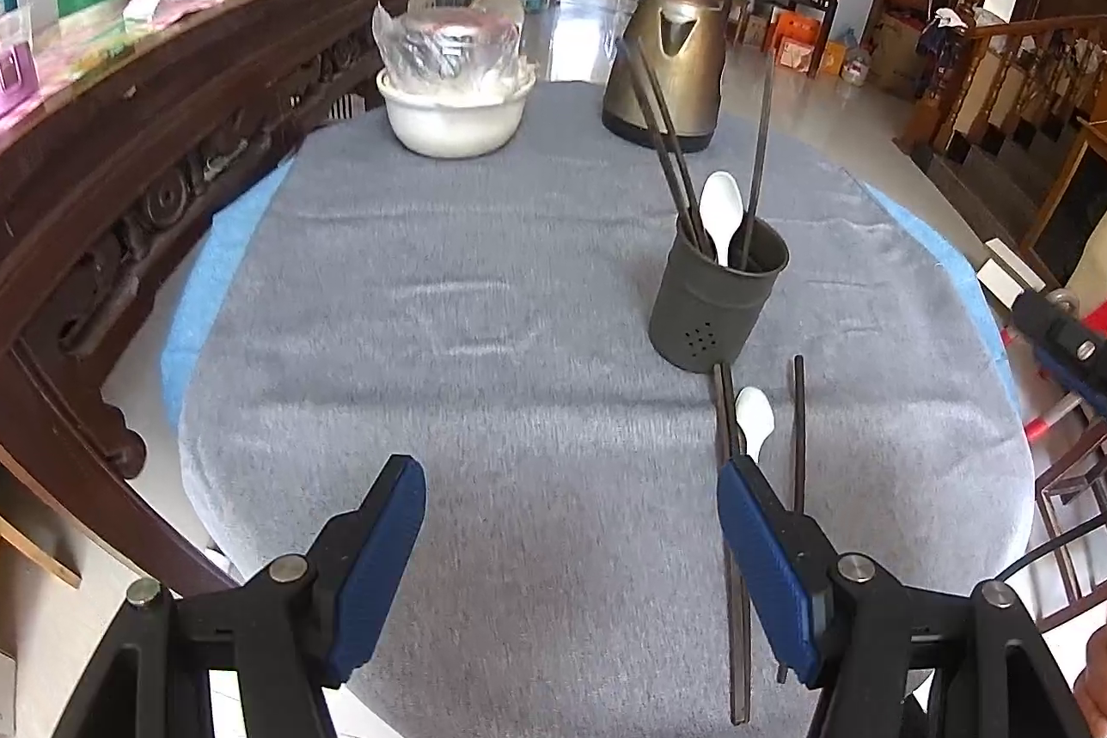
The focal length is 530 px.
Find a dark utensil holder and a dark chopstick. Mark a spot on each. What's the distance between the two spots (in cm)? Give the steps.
Dark utensil holder: pixel (708, 306), depth ≈ 33.9 cm
Dark chopstick: pixel (689, 232), depth ≈ 34.7 cm
Gap across the image ≈ 5.1 cm
Depth gap = 34.7 - 33.9 = 0.8 cm
Distance = sqrt(gap across the image^2 + depth gap^2) = sqrt(5.1^2 + 0.8^2) = 5.2 cm
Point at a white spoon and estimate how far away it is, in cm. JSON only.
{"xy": [751, 406], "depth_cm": 35.3}
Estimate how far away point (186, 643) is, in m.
0.054
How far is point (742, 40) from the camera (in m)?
3.737
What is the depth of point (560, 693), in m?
0.220
